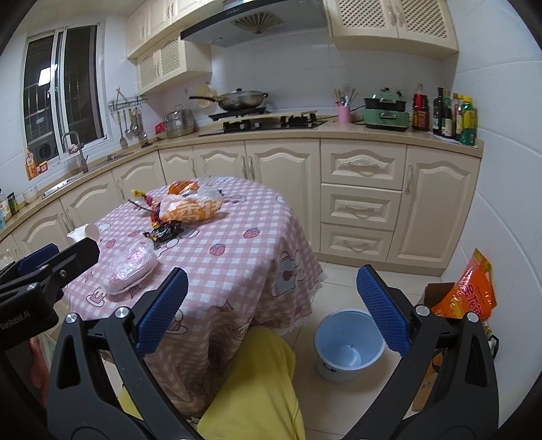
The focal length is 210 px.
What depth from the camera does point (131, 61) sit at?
52.80 inches

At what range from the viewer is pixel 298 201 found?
43.48 inches

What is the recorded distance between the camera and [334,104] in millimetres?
1261

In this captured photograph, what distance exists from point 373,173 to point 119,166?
150.9 centimetres

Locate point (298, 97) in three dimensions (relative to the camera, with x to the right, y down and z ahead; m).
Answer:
(0.191, -0.792, 1.337)

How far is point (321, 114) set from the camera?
52.44 inches

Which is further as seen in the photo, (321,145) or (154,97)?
(154,97)

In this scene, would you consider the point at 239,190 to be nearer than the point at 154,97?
Yes

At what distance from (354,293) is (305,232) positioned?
446mm

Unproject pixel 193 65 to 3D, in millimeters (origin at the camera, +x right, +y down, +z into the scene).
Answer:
(-623, -1144, 1294)

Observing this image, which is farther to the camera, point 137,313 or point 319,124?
point 319,124

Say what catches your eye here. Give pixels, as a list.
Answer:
- orange bag [467,291]

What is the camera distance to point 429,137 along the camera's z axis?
720 millimetres

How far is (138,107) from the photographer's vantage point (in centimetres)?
159.2

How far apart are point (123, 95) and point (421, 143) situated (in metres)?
2.325

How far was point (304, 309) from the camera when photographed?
0.434 meters

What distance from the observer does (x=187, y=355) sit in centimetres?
24.8

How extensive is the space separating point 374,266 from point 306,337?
57.9 centimetres
